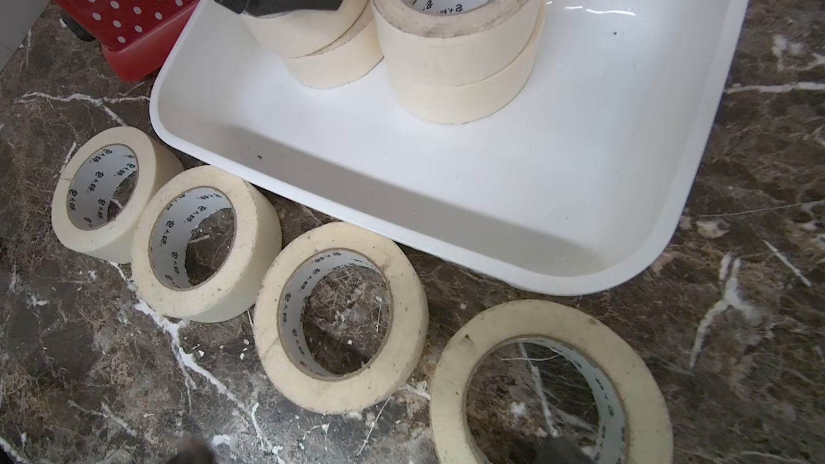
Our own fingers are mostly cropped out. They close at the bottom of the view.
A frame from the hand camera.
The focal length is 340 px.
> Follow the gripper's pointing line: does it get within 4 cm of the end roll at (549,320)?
No
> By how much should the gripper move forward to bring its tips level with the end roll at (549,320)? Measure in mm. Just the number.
93
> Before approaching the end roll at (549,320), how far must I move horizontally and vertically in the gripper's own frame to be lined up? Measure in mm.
94 right; 22 down
